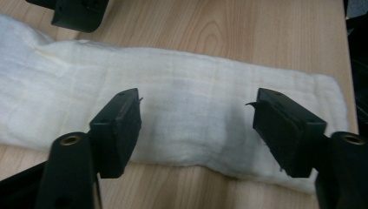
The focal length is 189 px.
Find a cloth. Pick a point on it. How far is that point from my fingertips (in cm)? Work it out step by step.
Where the fingertips would meet: pixel (200, 107), depth ~ 11.2 cm
Cloth: pixel (187, 104), depth ~ 12.1 cm
Forward = object depth - fingertip depth = 12.1 - 11.2 = 0.9 cm
Right of the fingertips ~ -0.8 cm
Down from the fingertips ~ -0.2 cm
Distance = sqrt(forward**2 + right**2 + down**2) = sqrt(0.9**2 + (-0.8)**2 + (-0.2)**2) = 1.2 cm
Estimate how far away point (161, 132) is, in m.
0.114
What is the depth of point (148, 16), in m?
0.153
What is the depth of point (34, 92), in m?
0.106
